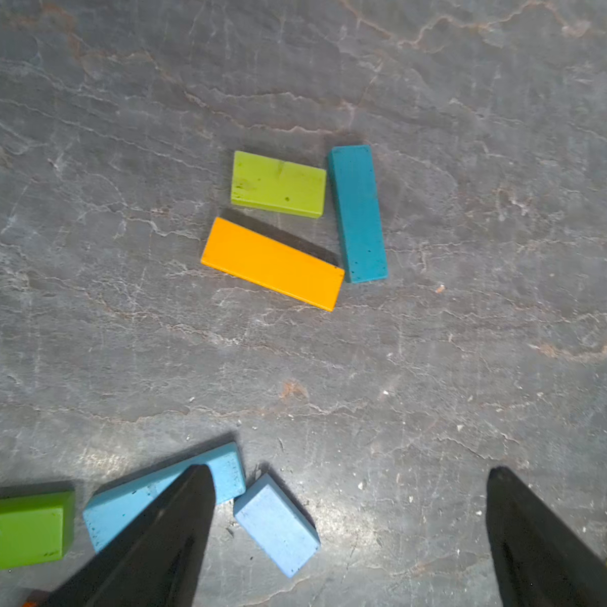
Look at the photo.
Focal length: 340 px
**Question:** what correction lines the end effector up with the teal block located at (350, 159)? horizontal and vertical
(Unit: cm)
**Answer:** 0.3 right, 6.0 up

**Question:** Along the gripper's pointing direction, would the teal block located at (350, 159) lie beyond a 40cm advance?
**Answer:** No.

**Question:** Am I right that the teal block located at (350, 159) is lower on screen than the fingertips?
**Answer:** No.

